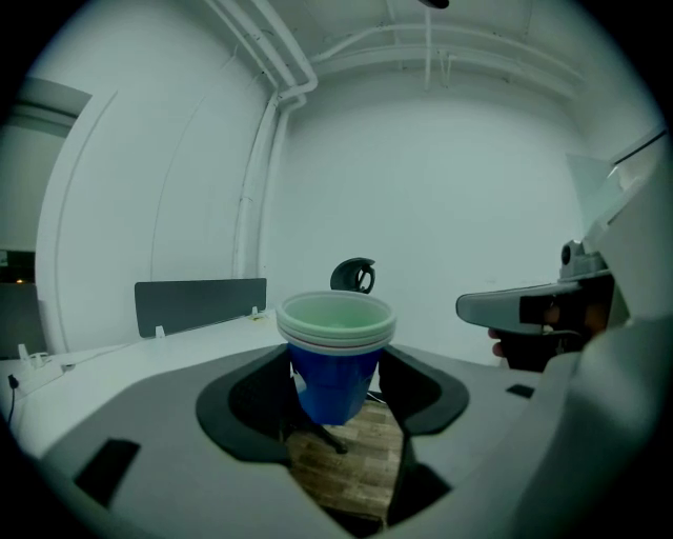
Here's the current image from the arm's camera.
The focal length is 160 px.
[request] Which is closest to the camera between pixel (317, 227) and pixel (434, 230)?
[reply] pixel (434, 230)
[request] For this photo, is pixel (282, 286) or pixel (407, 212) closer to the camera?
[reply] pixel (407, 212)
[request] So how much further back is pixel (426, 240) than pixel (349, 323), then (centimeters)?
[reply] approx. 90.2 cm
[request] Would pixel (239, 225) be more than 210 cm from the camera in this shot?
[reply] no
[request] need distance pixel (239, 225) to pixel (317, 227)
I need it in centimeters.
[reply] approx. 58.9 cm
